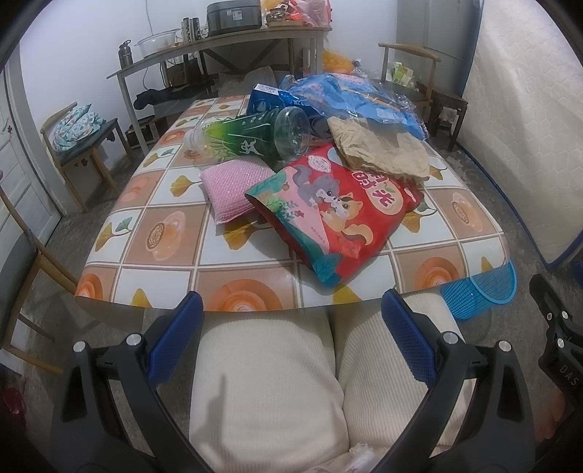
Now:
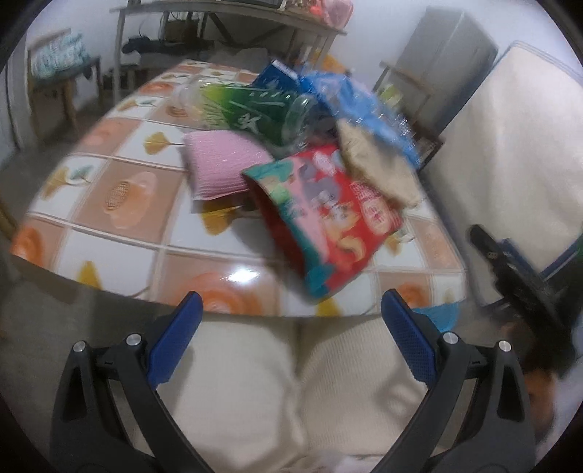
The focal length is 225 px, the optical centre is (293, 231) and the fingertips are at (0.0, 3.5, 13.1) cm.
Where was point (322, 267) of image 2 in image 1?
[325, 258]
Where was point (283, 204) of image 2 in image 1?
[278, 211]
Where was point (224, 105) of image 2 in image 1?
[225, 139]
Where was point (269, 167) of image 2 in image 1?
[265, 182]
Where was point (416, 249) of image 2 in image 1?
[441, 220]
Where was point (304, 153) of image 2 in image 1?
[300, 160]
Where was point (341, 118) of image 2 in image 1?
[330, 116]
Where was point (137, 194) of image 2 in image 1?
[171, 231]
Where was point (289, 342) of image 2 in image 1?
[318, 332]
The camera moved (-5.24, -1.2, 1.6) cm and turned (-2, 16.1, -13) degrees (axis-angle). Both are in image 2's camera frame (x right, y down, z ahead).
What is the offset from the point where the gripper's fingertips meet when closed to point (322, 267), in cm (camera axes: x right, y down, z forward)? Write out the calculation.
Same point in image 1: (325, 258)
Lens distortion: small
Without the rotation = (325, 258) rotated by (2, -16.1, 13) degrees = (256, 249)
Shift in x = 256 - 322 = -66 px
Pixels from centre = 256 - 293 = -37 px
Depth = (focal length * move right - pixels from centre * move ahead) / shift = (225 * (-5.24) - (-37) * 1.6) / (-66) = (-1179 - (-59.2)) / (-66) = -1119.8 / (-66) = 17.0 cm
Right of the camera = (x - centre x) * depth / focal length = (322 - 293) * 17.0 / 225 = 2.2 cm
Down from the camera = (y - centre y) * depth / focal length = (267 - 231) * 17.0 / 225 = 2.7 cm
Offset = (right, down, depth) - fingertips = (2.2, 2.7, 17.0) - (0.0, 3.5, 13.1) = (2.2, -0.8, 3.9) cm
Is that point where the fingertips would close? no
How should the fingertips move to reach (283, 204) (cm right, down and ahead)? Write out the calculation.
Same point in image 1: (278, 211)
Lens distortion: small
Without the rotation = (278, 211) rotated by (2, -16.1, 13) degrees = (218, 191)
Shift in x = 218 - 283 = -65 px
Pixels from centre = 218 - 293 = -75 px
Depth = (focal length * move right - pixels from centre * move ahead) / shift = (225 * (-5.24) - (-75) * 1.6) / (-65) = (-1179 - (-120)) / (-65) = -1059 / (-65) = 16.3 cm
Right of the camera = (x - centre x) * depth / focal length = (283 - 293) * 16.3 / 225 = -0.7 cm
Down from the camera = (y - centre y) * depth / focal length = (204 - 231) * 16.3 / 225 = -2.0 cm
Offset = (right, down, depth) - fingertips = (-0.7, -2.0, 16.3) - (0.0, 3.5, 13.1) = (-0.7, -5.5, 3.2) cm
Is that point where the fingertips would close? no
